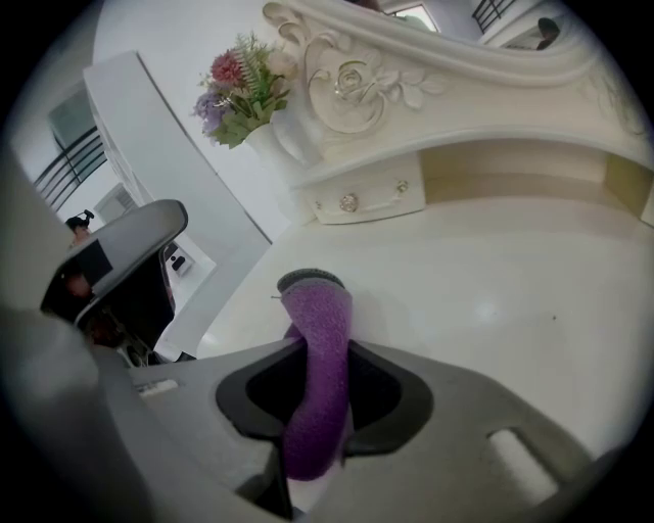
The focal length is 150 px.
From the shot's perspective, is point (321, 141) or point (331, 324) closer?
point (331, 324)

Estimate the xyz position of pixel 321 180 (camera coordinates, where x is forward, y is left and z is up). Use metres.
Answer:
(0.177, 0.009, 0.101)

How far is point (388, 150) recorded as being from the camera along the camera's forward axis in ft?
0.411

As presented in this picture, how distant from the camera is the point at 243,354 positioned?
0.068m

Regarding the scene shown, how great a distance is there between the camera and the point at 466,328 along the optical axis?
0.263ft

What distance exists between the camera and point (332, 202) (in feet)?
0.708

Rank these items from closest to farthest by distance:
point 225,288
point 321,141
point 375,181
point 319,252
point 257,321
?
point 375,181 < point 257,321 < point 319,252 < point 321,141 < point 225,288

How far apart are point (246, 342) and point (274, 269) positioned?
12.7 centimetres

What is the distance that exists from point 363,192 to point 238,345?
0.837 ft

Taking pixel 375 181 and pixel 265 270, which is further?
pixel 265 270

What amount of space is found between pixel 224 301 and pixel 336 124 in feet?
2.218

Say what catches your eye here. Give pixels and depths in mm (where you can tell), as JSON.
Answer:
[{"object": "purple cloth", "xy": [318, 306], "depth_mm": 102}, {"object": "cream tabletop", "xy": [492, 276]}]

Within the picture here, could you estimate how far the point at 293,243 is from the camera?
28.7cm

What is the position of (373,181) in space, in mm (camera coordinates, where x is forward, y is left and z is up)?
(167, -53, 96)

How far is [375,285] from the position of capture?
14.3cm

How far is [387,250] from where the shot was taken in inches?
6.47

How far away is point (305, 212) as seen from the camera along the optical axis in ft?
0.969

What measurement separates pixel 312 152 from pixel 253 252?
0.511 m
